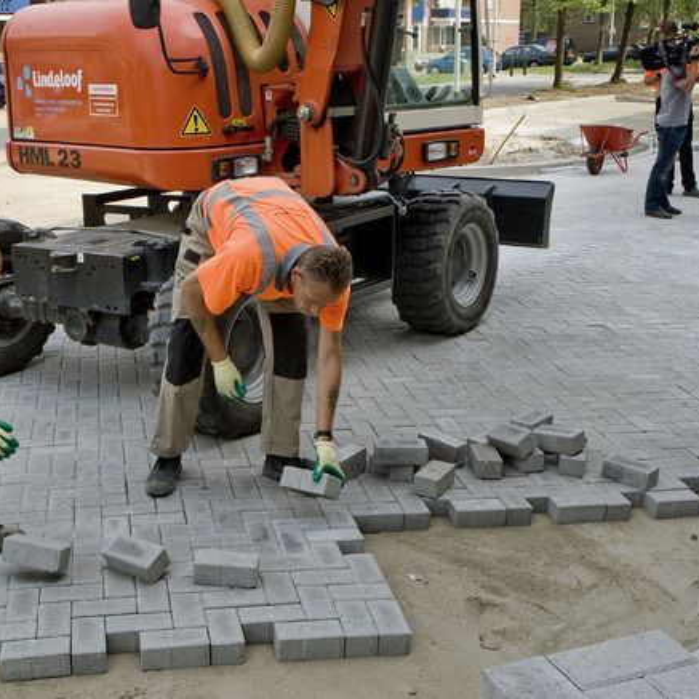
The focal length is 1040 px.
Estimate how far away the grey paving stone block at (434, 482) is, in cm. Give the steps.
Opposite edges: (412, 479), (455, 479)
Physical size: about 20.9 cm
Size in the image = 455 - 412 = 43 px
Depth = focal length * physical size / size in the image = 1040 * 20.9 / 43 = 505.5 cm
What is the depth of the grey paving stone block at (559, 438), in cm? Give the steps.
Opposite edges: (532, 432), (587, 440)
Physical size: about 29.0 cm
Size in the image = sqrt((587 - 532)^2 + (440 - 432)^2) = 56 px
Depth = focal length * physical size / size in the image = 1040 * 29.0 / 56 = 538.6 cm
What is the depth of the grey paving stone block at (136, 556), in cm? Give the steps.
Opposite edges: (104, 547), (168, 569)
Physical size: about 28.3 cm
Size in the image = sqrt((168 - 104)^2 + (569 - 547)^2) = 68 px
Depth = focal length * physical size / size in the image = 1040 * 28.3 / 68 = 432.8 cm
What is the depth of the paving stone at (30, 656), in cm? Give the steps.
Opposite edges: (0, 663), (71, 656)
Physical size: about 26.7 cm
Size in the image = sqrt((71 - 0)^2 + (663 - 656)^2) = 71 px
Depth = focal length * physical size / size in the image = 1040 * 26.7 / 71 = 391.1 cm
